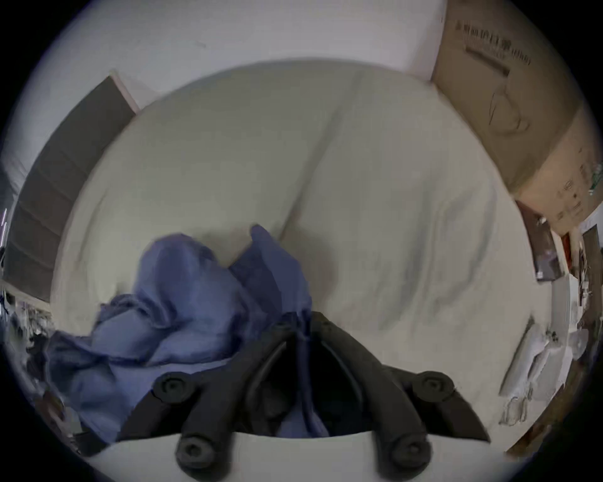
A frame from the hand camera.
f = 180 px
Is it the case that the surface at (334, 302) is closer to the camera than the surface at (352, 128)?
Yes
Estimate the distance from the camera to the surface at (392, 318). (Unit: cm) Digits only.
13.1
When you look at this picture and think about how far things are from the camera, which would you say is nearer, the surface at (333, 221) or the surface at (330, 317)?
surface at (330, 317)
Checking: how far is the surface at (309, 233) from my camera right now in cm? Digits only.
16.3
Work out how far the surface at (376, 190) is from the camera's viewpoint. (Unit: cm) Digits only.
17.7
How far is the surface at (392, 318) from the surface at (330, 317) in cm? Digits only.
5.4
